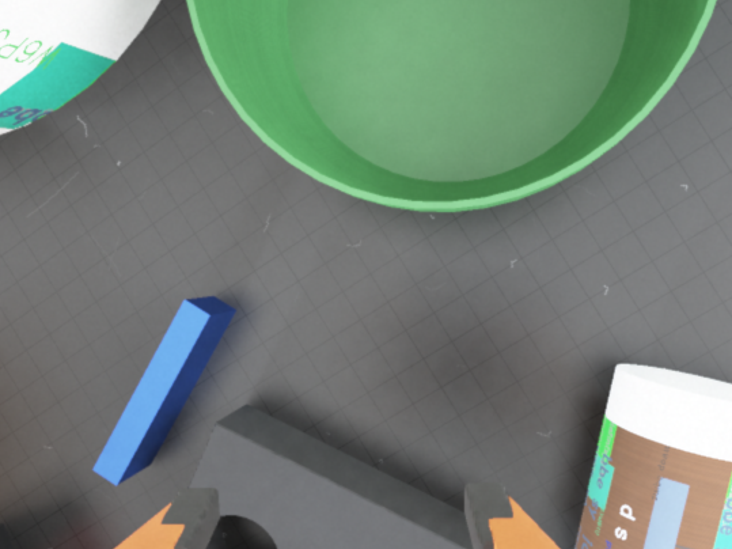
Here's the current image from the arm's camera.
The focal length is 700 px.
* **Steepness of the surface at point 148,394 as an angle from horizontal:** 0°
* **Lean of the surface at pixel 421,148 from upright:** 90°
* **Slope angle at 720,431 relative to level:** 3°
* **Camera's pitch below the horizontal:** 80°
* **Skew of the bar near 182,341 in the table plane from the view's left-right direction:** 59°
